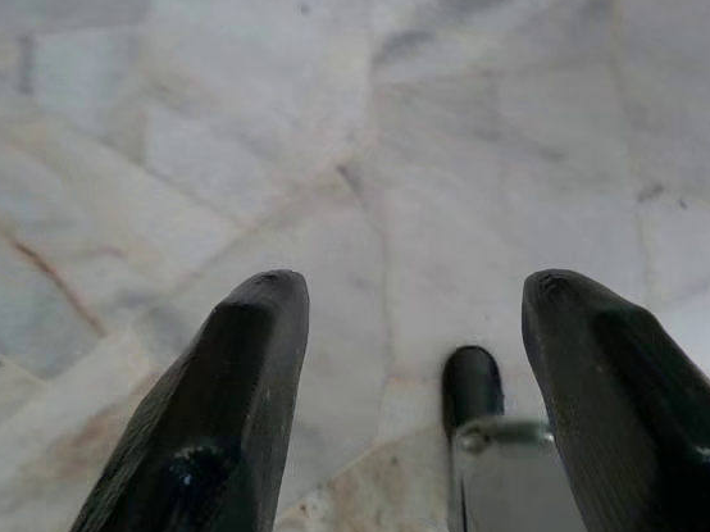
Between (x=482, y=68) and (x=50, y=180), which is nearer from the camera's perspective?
(x=482, y=68)

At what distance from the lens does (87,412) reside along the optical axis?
70.3 cm

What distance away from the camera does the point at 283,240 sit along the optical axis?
687mm

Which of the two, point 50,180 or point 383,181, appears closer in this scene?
point 383,181

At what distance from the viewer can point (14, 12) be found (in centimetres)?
85.7

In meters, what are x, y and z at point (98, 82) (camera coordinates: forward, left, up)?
(0.827, 0.411, 0.293)

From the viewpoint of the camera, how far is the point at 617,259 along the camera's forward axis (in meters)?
0.625

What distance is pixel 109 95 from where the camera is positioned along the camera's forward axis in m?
0.820

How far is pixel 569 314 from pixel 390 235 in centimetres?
59.0

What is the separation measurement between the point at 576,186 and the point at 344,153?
0.997 feet

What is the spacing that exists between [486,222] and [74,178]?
2.052 feet

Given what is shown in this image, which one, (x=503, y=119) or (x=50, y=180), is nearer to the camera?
(x=503, y=119)

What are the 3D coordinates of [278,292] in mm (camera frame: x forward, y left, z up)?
(85, 13, -4)

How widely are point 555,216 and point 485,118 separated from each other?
15.7 centimetres

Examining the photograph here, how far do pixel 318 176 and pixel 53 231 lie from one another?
1.399ft

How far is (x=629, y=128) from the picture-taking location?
64.9 centimetres

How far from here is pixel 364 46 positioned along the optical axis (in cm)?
71.2

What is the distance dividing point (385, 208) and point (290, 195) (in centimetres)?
12.9

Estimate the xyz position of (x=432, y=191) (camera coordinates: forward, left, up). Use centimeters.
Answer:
(66.5, -10.0, 9.7)

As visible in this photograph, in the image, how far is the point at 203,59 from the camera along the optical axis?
79.0 cm

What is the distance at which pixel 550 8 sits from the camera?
687 mm
